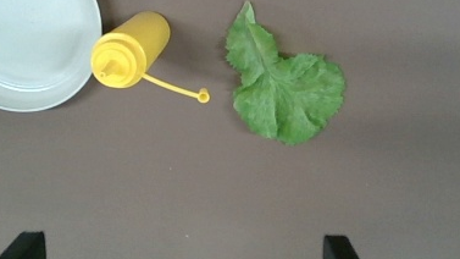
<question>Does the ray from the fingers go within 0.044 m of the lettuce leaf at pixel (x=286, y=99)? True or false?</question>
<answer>false</answer>
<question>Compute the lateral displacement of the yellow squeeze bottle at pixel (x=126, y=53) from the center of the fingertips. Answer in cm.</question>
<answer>Approximately 6.3 cm left.</answer>
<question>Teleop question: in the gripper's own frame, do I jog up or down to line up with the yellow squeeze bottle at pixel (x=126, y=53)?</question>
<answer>Move the gripper up.</answer>
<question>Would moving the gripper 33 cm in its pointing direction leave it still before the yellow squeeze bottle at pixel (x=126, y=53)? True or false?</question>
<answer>false</answer>
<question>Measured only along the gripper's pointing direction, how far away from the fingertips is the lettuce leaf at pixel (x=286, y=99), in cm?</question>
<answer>About 36.4 cm along the axis.</answer>
